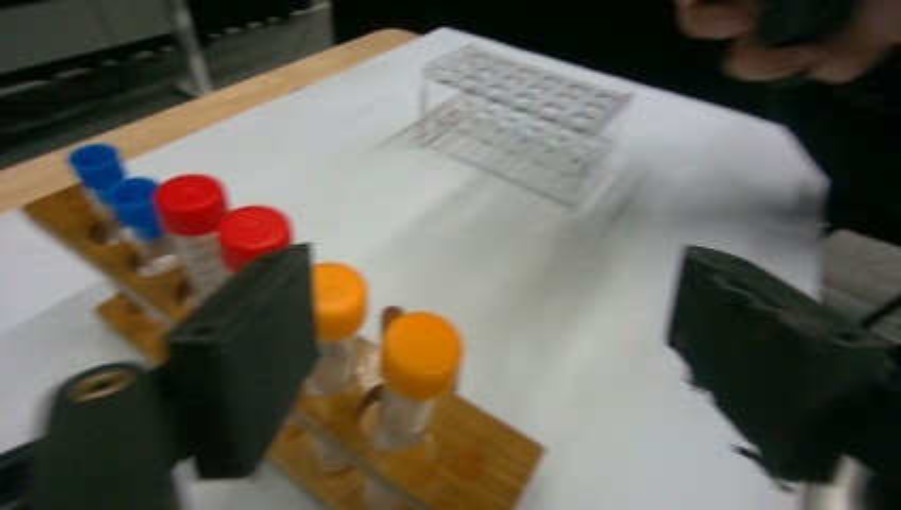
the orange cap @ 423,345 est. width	1.9 centimetres
